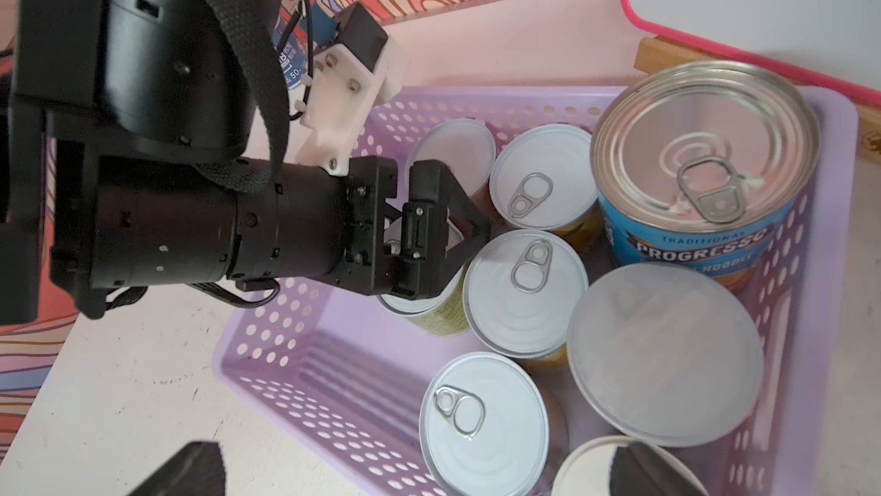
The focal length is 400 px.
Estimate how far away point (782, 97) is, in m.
0.176
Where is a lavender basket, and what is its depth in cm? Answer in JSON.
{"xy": [301, 356], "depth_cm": 37.1}
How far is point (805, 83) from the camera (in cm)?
23.2
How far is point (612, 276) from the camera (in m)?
0.205
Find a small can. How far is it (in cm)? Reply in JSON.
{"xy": [524, 286], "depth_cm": 24.9}
